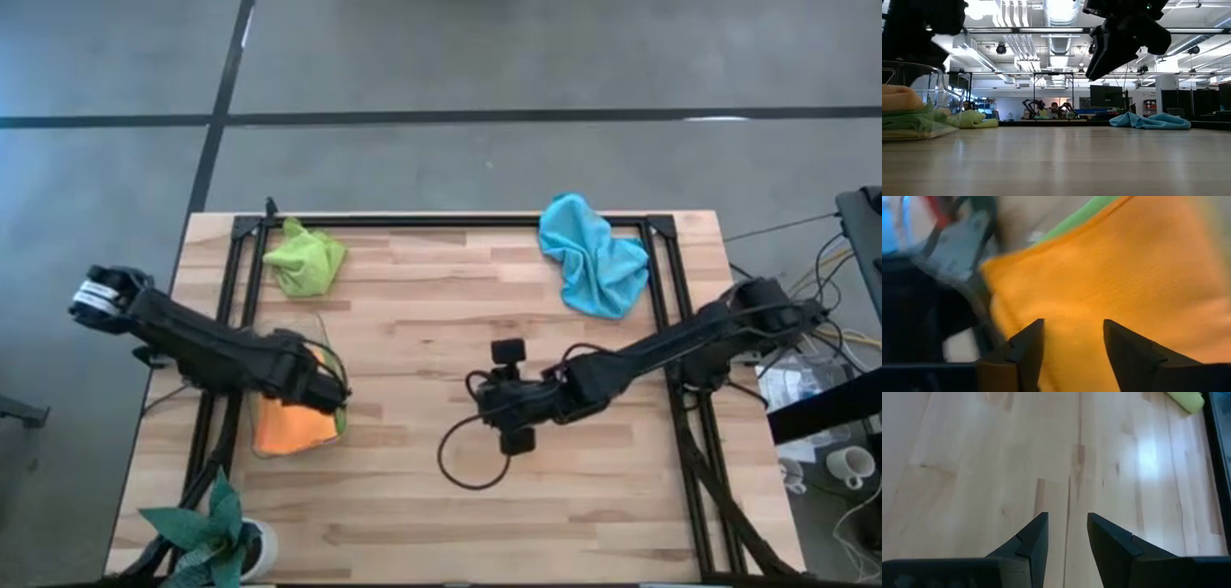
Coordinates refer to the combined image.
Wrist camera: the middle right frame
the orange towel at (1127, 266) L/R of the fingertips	Right.
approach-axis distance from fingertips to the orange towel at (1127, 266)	2.0in.
